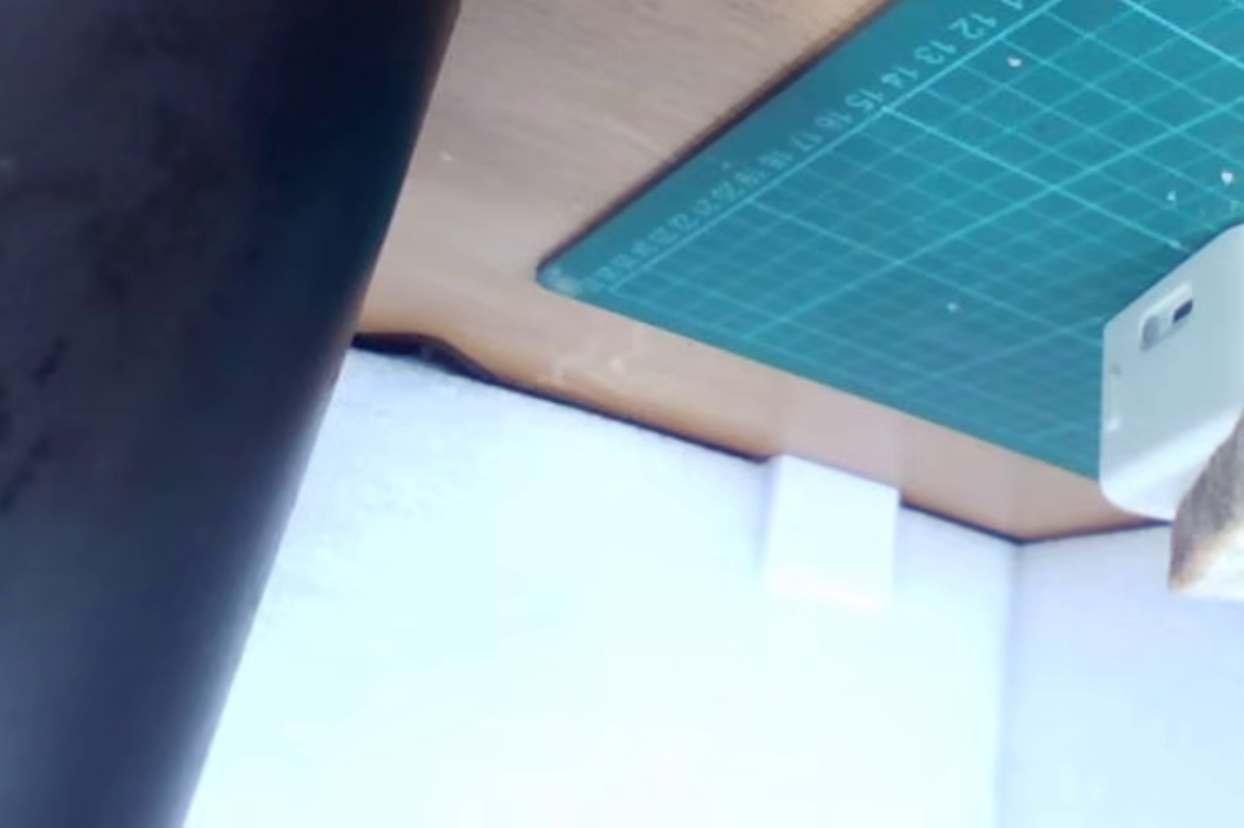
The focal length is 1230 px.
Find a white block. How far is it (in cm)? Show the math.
Pixel: (829, 508)
Edges: (822, 601), (833, 470)
Apparent span = sqrt((833 - 822)**2 + (601 - 470)**2) = 131 px
Real span ~ 6.8 cm
Distance from the camera = focal length * real span / apparent span = 1230 * 6.8 / 131 = 63.8 cm
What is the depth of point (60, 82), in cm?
15.8
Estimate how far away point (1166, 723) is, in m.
0.612
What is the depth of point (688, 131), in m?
0.371
